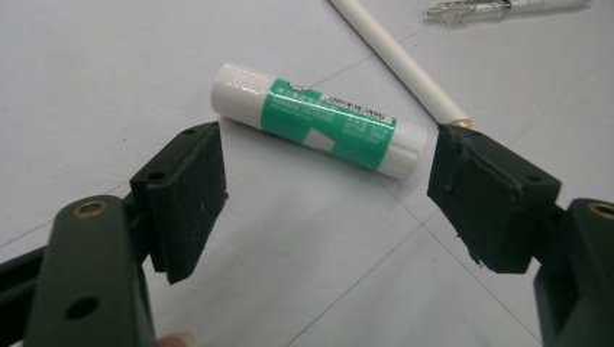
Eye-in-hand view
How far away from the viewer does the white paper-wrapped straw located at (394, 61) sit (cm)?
18 centimetres

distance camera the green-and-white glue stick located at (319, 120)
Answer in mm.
135 millimetres

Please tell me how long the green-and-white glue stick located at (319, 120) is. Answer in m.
0.10 metres

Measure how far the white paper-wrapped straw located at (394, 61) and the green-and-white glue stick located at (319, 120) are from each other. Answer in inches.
3 inches

